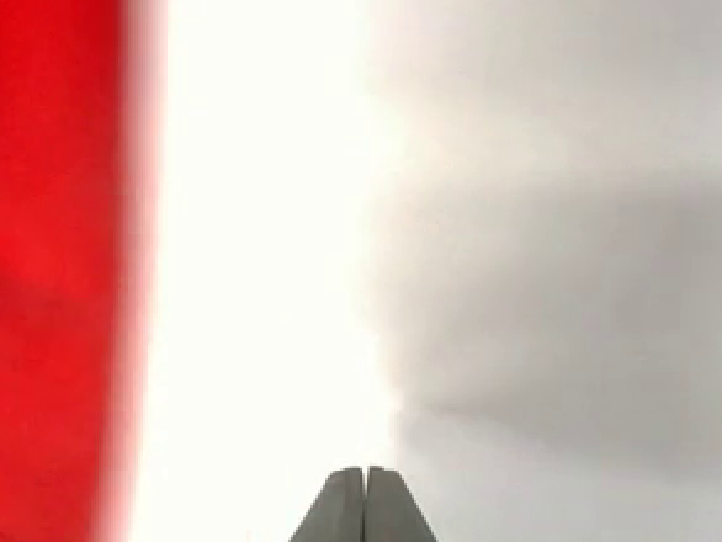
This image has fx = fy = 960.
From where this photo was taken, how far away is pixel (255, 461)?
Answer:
I'd estimate 7.4 inches.
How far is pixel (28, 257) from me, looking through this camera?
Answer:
The camera is 8.2 inches from pixel (28, 257).
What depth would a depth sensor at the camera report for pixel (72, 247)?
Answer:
It's about 7.9 inches away.
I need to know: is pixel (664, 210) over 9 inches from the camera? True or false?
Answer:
False.
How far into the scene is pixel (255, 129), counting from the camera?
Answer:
7.1 inches or so.
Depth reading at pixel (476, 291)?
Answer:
About 6.3 inches from the camera.
